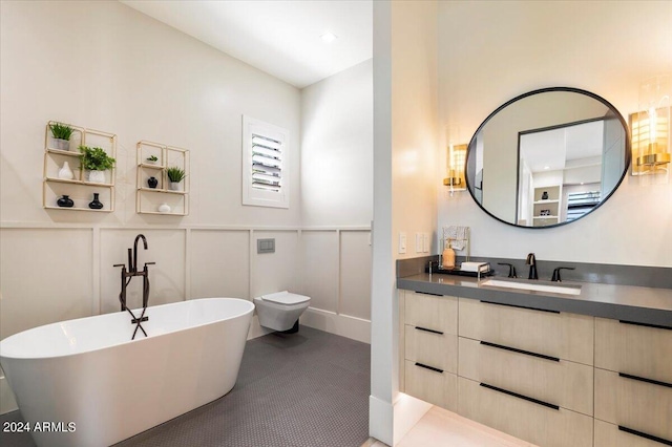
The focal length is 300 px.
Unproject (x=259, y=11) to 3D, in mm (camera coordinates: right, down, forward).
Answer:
(-656, -1832, 2588)

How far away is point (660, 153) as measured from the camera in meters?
1.50

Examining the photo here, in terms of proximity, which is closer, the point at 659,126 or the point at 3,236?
the point at 659,126

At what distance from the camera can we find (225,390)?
224 cm

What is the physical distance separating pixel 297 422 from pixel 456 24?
2.99 metres

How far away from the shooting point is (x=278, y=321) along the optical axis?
319 cm

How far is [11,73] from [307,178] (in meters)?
2.69

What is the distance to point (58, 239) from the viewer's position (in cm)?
223

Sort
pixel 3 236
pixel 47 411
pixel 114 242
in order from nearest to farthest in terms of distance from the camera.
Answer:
pixel 47 411 → pixel 3 236 → pixel 114 242

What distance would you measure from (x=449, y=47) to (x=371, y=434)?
2705 mm

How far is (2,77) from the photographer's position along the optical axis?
2020 mm

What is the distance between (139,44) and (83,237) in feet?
5.69

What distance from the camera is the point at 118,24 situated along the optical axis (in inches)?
99.8

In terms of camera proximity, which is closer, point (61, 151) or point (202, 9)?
point (61, 151)

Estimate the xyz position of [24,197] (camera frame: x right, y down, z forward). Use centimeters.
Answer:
(-217, -18, 209)

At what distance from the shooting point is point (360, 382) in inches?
96.3

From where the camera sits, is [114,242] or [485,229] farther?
[114,242]

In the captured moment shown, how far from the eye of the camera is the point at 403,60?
191 cm

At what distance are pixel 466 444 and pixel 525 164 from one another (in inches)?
69.2

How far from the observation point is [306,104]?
13.1 ft

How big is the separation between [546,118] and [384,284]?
57.7 inches

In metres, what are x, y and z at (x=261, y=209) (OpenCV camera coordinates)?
(-0.89, -0.17, 3.62)

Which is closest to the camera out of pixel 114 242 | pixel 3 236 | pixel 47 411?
pixel 47 411
